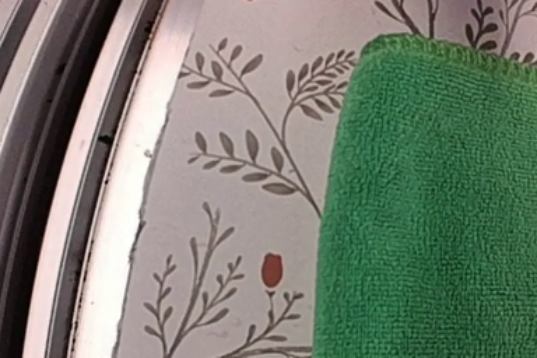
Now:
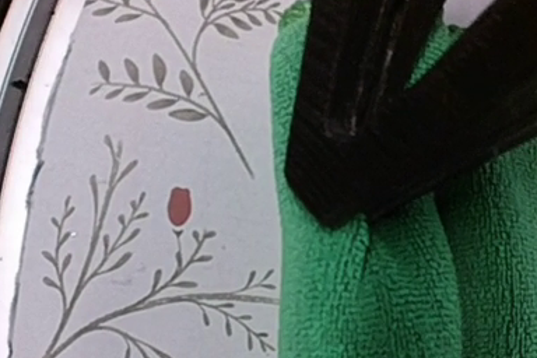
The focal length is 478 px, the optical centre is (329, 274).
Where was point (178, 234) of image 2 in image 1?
[270, 294]
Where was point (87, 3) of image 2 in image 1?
[181, 75]
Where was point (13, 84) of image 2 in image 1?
[100, 139]
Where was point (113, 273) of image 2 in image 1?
[211, 326]
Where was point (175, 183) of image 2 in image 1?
[268, 250]
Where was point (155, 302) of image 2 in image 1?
[249, 353]
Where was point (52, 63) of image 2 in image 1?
[150, 130]
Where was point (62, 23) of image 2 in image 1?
[152, 88]
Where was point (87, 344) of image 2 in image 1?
out of view
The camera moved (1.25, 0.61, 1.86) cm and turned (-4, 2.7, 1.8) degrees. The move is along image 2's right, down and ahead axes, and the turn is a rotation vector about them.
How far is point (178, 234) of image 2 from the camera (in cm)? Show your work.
In image 1: (270, 294)
Lens distortion: too large to triangulate
Estimated depth ~ 10.0 cm
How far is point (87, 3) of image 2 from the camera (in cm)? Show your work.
In image 1: (181, 75)
Lens distortion: too large to triangulate
Estimated depth ~ 9.8 cm
